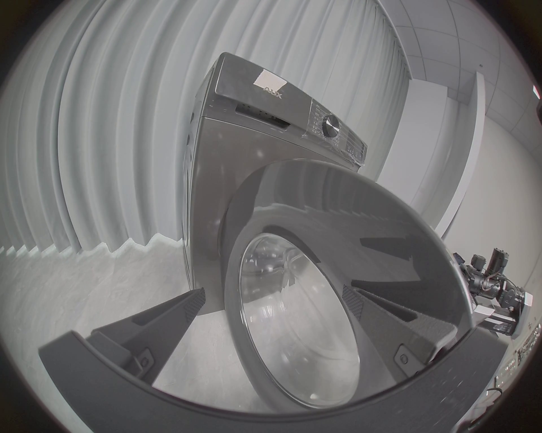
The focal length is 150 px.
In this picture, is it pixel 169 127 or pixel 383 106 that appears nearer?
pixel 169 127

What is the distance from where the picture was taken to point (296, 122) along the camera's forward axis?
280 millimetres

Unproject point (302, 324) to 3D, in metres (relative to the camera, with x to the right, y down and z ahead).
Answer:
(0.163, 0.551, 0.629)

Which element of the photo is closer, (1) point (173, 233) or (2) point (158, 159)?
(2) point (158, 159)

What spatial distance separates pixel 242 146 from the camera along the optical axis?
26.6 centimetres

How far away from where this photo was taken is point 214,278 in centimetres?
43.2

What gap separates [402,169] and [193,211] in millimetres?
2834

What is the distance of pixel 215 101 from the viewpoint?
195mm

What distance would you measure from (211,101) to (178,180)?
0.591m

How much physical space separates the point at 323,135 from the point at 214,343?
81.3 centimetres

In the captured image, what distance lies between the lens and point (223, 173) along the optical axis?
277 millimetres

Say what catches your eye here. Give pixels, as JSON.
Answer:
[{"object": "door", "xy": [317, 270]}]

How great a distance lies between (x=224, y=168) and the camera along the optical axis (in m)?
0.273

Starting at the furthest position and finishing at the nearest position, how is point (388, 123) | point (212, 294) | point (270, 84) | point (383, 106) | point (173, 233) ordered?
point (388, 123)
point (383, 106)
point (173, 233)
point (212, 294)
point (270, 84)

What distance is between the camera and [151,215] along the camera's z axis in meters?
0.703

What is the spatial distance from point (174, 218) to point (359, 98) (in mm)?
1793

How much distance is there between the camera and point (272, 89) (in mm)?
224

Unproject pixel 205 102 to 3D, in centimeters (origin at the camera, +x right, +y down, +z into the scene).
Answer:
(-10.6, -18.8, 19.3)
